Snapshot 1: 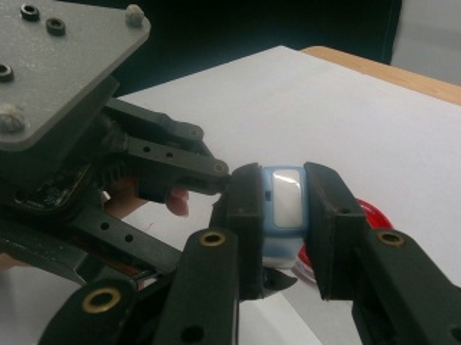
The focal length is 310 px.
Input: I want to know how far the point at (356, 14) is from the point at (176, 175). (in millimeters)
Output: 1298
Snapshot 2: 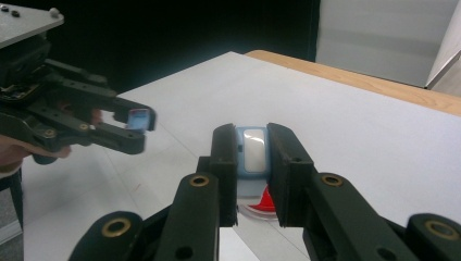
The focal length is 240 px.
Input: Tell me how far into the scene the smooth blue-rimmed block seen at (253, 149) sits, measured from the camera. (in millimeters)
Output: 92
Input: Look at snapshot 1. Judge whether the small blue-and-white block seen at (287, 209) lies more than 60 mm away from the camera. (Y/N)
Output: Y
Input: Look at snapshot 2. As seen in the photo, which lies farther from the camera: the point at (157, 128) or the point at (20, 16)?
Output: point at (157, 128)
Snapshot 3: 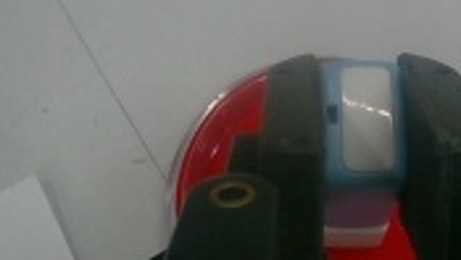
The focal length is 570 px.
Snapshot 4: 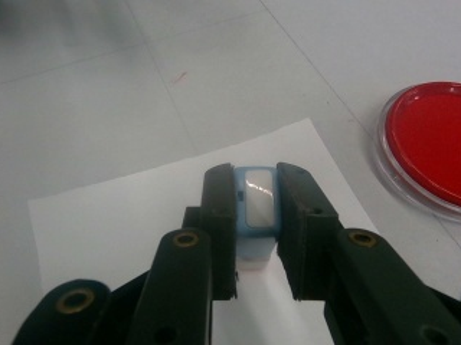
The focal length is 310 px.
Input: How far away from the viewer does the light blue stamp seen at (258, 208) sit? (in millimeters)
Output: 92
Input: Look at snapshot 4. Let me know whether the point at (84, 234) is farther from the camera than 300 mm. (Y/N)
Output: N
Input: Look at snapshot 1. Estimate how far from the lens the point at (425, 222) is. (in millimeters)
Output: 236
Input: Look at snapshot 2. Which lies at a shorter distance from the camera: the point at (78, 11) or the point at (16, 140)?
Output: point at (16, 140)
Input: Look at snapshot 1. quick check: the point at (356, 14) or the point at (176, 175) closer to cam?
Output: point at (176, 175)
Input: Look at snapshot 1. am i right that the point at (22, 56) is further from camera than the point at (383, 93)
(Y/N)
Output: N
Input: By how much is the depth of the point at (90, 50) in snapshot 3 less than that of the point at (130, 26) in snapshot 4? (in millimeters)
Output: 41
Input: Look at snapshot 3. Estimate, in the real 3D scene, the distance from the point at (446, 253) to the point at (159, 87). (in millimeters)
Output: 109
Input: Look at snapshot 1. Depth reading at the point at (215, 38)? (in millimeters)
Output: 800
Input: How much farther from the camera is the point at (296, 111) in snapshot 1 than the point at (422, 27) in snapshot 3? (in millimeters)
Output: 224
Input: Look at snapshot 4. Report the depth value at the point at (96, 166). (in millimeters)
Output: 162
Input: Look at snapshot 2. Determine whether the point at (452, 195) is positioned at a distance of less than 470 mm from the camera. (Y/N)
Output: Y
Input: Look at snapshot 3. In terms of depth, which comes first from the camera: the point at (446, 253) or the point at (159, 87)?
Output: point at (446, 253)
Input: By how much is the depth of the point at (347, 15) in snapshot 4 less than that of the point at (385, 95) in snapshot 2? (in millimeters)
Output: 191
